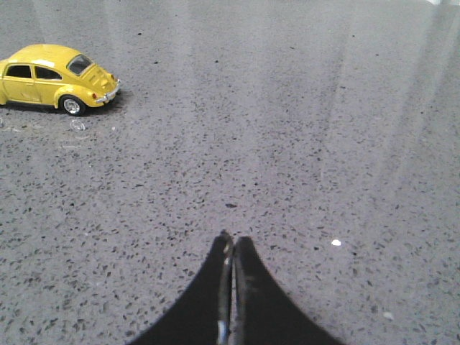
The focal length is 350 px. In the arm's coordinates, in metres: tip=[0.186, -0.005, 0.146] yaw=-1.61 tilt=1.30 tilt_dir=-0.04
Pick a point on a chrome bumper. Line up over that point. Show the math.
Chrome bumper: pixel (109, 96)
Spot straight below the gripper: (235, 322)
Error right in the image ≈ -0.090 m
Error up in the image ≈ 0.171 m
Image right, in the arm's axes = (cos(yaw), sin(yaw)) = (cos(-1.61), sin(-1.61)) = (-0.039, -0.999)
Image up, in the arm's axes = (-sin(yaw), cos(yaw)) = (0.999, -0.039)
Move = error right × image right + error up × image up = -0.090 × (-0.039, -0.999) + 0.171 × (0.999, -0.039) = (0.174, 0.083) m
Goal = tip + move = (0.186, -0.005) + (0.174, 0.083) = (0.360, 0.078) m
Distance to move = √(0.174² + 0.083²) = 0.193 m
Lined up already (within 0.02 m)? 0.193 ≥ 0.02, so no
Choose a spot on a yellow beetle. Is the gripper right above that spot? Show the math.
Yellow beetle: pixel (47, 75)
Spot straight below the gripper: (235, 322)
Error right in the image ≈ -0.129 m
Error up in the image ≈ 0.168 m
Image right, in the arm's axes = (cos(yaw), sin(yaw)) = (cos(-1.61), sin(-1.61)) = (-0.039, -0.999)
Image up, in the arm's axes = (-sin(yaw), cos(yaw)) = (0.999, -0.039)
Move = error right × image right + error up × image up = -0.129 × (-0.039, -0.999) + 0.168 × (0.999, -0.039) = (0.173, 0.122) m
Goal = tip + move = (0.186, -0.005) + (0.173, 0.122) = (0.359, 0.117) m
Distance to move = √(0.173² + 0.122²) = 0.212 m
Lined up (within 0.02 m)? 0.212 ≥ 0.02, so no
